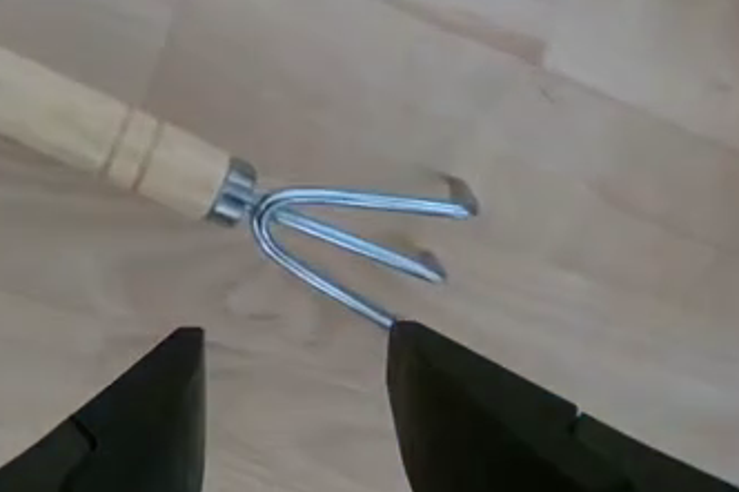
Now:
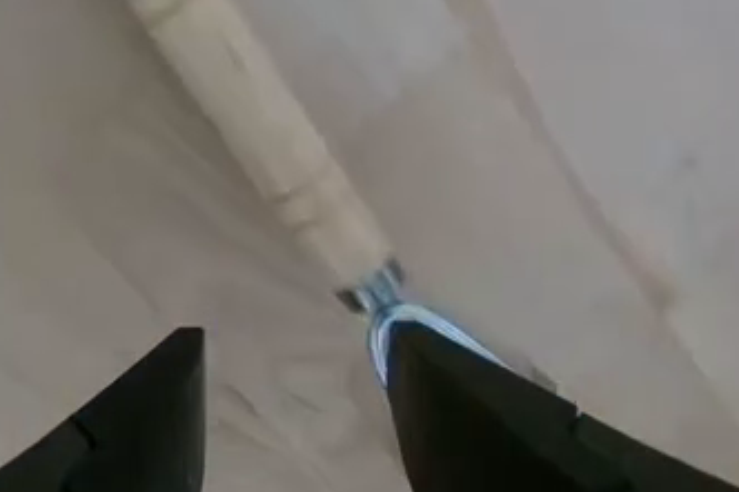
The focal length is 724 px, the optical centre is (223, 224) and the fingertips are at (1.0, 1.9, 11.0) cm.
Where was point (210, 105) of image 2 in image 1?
out of view
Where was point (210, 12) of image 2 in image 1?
out of view
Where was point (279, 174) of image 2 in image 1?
[87, 149]
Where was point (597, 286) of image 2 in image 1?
[457, 69]
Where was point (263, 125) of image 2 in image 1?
[48, 117]
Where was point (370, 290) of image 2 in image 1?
[232, 198]
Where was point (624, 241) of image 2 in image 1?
[459, 20]
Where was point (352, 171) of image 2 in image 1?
[162, 105]
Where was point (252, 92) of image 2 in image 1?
[19, 94]
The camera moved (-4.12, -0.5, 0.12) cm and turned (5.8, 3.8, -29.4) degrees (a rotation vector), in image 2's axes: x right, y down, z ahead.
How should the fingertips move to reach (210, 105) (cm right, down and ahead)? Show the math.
Same point in image 1: out of view, so can't triangulate
Estimated depth ≈ 15.2 cm
Right of the camera = (x - centre x) · depth / focal length = (210 - 223) · 15.2 / 724 = -0.3 cm
Down from the camera = (y - centre y) · depth / focal length = (105 - 224) · 15.2 / 724 = -2.5 cm
Offset = (right, down, depth) - fingertips = (-0.3, -2.5, 15.2) - (1.0, 1.9, 11.0) = (-1.3, -4.4, 4.2) cm
Would closing now pinch that exact spot? no
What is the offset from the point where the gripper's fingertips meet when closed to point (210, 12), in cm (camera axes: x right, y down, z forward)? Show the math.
Same point in image 1: out of view, so can't triangulate
Estimated depth ≈ 14.4 cm
Right of the camera = (x - centre x) · depth / focal length = (210 - 223) · 14.4 / 724 = -0.3 cm
Down from the camera = (y - centre y) · depth / focal length = (12 - 224) · 14.4 / 724 = -4.2 cm
Offset = (right, down, depth) - fingertips = (-0.3, -4.2, 14.4) - (1.0, 1.9, 11.0) = (-1.3, -6.1, 3.4) cm
Would closing now pinch that exact spot? no
